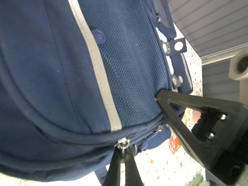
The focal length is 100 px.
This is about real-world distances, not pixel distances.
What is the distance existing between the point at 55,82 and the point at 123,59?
60 mm

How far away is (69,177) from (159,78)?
0.129m

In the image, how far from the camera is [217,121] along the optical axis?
105mm

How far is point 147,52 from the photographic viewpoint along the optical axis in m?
0.123

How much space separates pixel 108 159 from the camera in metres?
0.098

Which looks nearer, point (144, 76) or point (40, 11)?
point (40, 11)

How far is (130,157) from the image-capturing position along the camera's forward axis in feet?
0.256

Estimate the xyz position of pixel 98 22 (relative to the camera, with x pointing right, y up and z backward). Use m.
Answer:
(-0.022, 0.058, -0.092)

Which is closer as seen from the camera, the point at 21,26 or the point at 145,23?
the point at 21,26

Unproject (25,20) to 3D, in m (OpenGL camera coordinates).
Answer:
(-0.061, 0.043, -0.064)

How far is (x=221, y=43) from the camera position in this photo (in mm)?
600

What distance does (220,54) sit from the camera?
65.9 cm

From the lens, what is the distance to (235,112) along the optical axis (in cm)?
9.8

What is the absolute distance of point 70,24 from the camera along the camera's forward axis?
0.077 meters

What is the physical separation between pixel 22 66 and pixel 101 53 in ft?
0.167

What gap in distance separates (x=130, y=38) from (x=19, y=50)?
94 mm

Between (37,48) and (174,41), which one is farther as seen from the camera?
(174,41)
